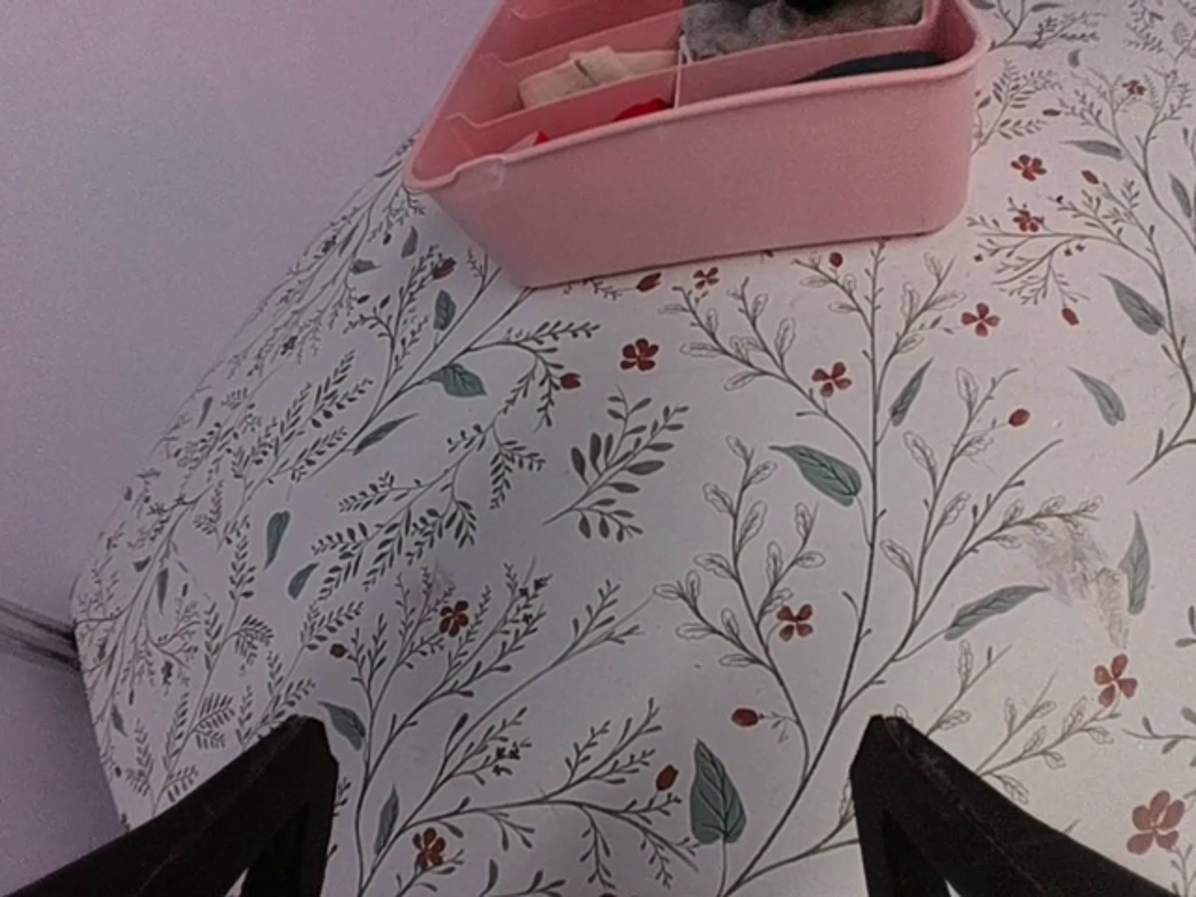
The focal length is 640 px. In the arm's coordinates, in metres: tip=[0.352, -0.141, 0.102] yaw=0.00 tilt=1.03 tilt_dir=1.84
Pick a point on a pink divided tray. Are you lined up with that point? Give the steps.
Pink divided tray: pixel (761, 159)
Where the gripper would land if it went straight down: (726, 763)
Error right in the image ≈ 0.046 m
Error up in the image ≈ 0.184 m
Image right, in the arm's axes = (cos(yaw), sin(yaw)) = (cos(0.00), sin(0.00)) = (1.000, 0.000)
Image up, in the arm's axes = (-sin(yaw), cos(yaw)) = (0.000, 1.000)
Move = error right × image right + error up × image up = 0.046 × (1.000, 0.000) + 0.184 × (0.000, 1.000) = (0.046, 0.184) m
New position = tip + move = (0.352, -0.141) + (0.046, 0.184) = (0.398, 0.043) m
Distance to move = √(0.046² + 0.184²) = 0.190 m
Lined up (within 0.02 m)? 0.190 ≥ 0.02, so no
